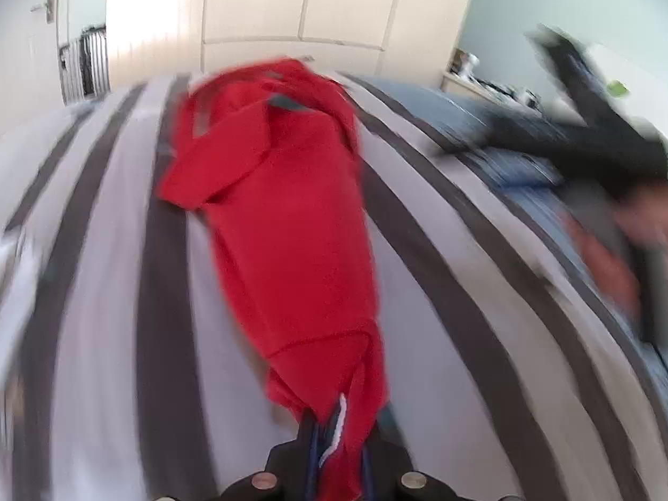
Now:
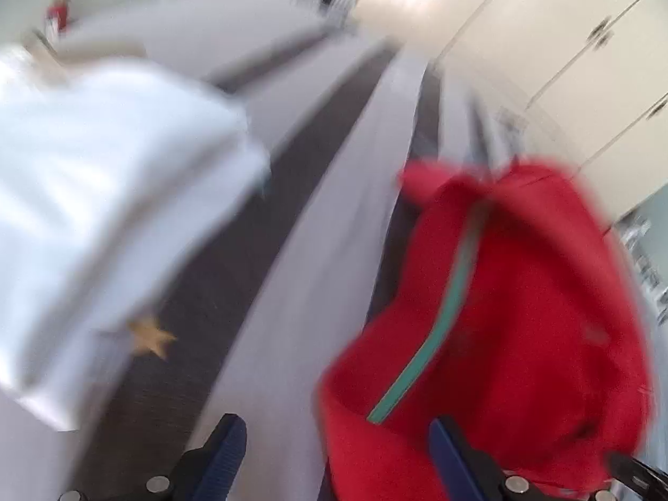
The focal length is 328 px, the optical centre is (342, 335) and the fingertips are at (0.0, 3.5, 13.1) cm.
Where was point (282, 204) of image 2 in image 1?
[61, 273]
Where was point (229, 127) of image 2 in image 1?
[5, 257]
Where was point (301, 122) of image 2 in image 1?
[65, 205]
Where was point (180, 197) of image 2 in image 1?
out of view
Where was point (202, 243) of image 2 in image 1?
[22, 332]
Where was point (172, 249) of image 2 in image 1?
[8, 345]
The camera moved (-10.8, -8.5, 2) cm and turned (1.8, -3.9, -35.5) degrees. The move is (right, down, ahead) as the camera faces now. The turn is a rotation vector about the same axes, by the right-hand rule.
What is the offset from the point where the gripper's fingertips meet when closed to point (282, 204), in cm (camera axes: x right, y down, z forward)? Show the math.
Same point in image 1: (61, 273)
Lens distortion: too large to triangulate
Depth ≈ 18.7 cm
Right of the camera ≈ -3.7 cm
Down from the camera ≈ -8.0 cm
From the fingertips = (right, down, depth) - fingertips = (-3.7, -8.0, 18.7) - (0.0, 3.5, 13.1) = (-3.7, -11.5, 5.6) cm
Between the fingers? no
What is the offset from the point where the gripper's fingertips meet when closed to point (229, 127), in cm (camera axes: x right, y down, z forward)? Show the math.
Same point in image 1: (5, 257)
Lens distortion: too large to triangulate
Depth ≈ 15.1 cm
Right of the camera ≈ -6.4 cm
Down from the camera ≈ -11.9 cm
From the fingertips = (right, down, depth) - fingertips = (-6.4, -11.9, 15.1) - (0.0, 3.5, 13.1) = (-6.4, -15.4, 2.0) cm
Between the fingers? no
